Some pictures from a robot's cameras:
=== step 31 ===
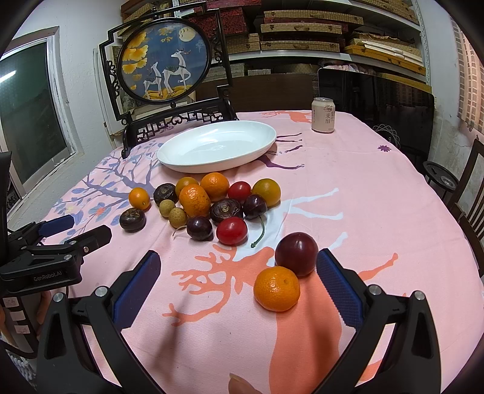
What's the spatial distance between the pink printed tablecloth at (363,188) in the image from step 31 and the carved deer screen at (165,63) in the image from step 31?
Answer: 61.5 cm
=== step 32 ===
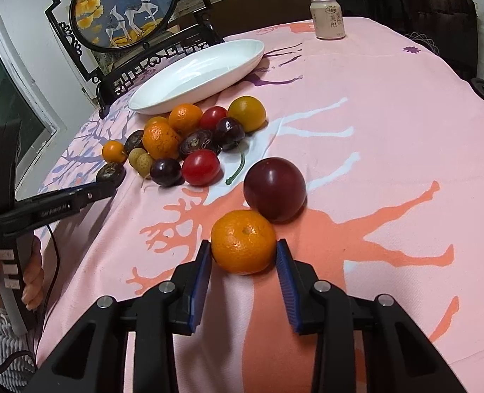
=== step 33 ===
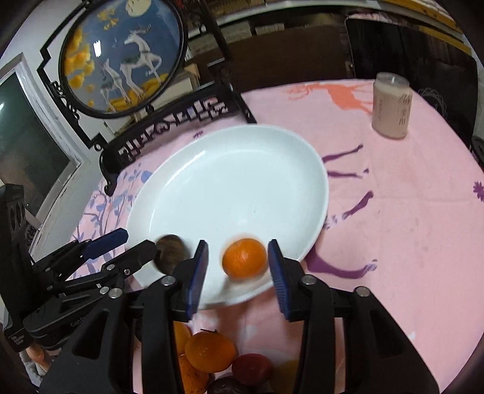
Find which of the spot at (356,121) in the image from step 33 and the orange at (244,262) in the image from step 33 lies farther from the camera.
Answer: the spot at (356,121) in the image from step 33
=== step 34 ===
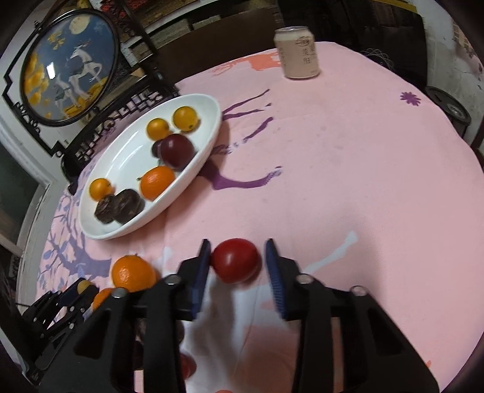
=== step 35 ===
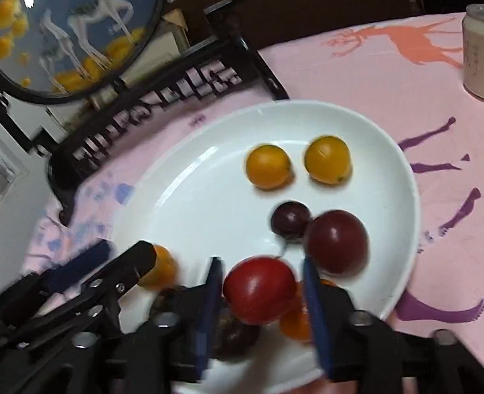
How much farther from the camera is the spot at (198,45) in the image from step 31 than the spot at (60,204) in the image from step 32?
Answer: 29.2 cm
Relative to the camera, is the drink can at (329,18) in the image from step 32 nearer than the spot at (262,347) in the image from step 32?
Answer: nope
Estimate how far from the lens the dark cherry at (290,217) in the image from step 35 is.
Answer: 18.5 cm
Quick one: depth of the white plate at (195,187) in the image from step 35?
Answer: 28.6 cm
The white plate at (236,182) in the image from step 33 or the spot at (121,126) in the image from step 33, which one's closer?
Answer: the white plate at (236,182) in the image from step 33
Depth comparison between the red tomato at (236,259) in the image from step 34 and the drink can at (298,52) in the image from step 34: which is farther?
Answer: the drink can
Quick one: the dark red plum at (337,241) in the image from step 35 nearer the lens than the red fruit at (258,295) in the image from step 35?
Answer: nope
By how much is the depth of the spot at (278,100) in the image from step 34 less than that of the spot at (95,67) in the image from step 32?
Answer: 87.6 cm
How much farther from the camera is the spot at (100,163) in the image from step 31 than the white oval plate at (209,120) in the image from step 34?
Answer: 27.3 cm
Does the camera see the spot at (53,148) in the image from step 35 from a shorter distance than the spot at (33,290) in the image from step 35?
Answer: nope
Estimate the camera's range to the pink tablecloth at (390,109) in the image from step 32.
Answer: 16.6 cm
